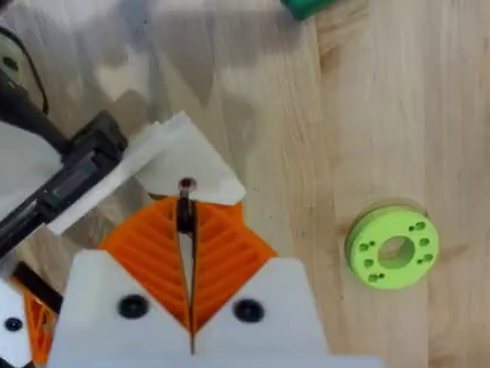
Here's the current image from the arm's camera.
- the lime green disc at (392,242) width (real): 0.086 m
